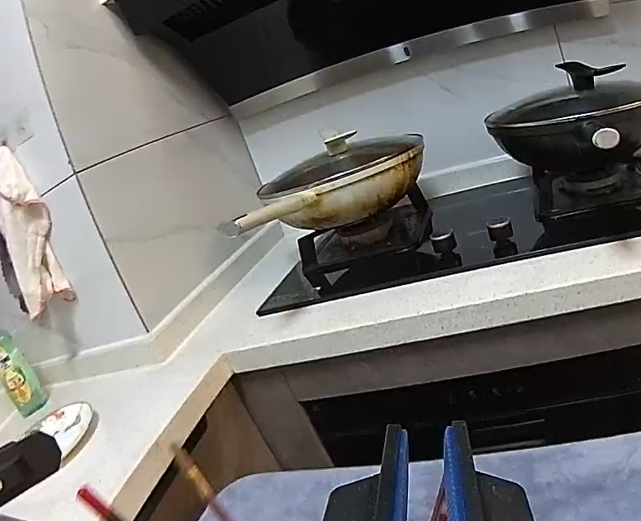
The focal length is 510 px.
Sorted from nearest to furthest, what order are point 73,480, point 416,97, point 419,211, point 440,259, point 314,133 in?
point 73,480 → point 440,259 → point 419,211 → point 416,97 → point 314,133

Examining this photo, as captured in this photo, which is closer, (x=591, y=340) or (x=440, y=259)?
(x=591, y=340)

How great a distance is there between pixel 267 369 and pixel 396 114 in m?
0.672

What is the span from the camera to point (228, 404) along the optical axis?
30.97 inches

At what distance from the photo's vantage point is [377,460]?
81.8 cm

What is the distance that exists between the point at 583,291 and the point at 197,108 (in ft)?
2.974

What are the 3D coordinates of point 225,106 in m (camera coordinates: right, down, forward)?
(-0.247, -0.387, 1.236)

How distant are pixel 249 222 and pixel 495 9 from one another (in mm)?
674

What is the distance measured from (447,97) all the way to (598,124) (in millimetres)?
496

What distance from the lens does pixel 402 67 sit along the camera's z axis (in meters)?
1.099

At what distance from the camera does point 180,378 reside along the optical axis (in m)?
0.768

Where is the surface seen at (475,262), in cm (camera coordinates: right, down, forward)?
(22.9, 0.1, 73.8)

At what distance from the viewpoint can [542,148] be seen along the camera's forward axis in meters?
0.731

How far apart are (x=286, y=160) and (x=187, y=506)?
0.878 m

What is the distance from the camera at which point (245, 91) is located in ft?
3.790

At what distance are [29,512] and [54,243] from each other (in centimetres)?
46.5

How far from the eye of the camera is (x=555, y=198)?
816 mm

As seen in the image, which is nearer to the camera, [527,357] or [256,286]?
[527,357]

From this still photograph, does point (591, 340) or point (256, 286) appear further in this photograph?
point (256, 286)

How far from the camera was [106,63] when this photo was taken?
0.865 meters

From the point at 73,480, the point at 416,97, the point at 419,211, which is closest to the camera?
the point at 73,480

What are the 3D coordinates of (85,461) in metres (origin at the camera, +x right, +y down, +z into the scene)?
(-0.346, 0.267, 0.631)

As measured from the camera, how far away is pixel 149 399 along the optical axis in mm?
739
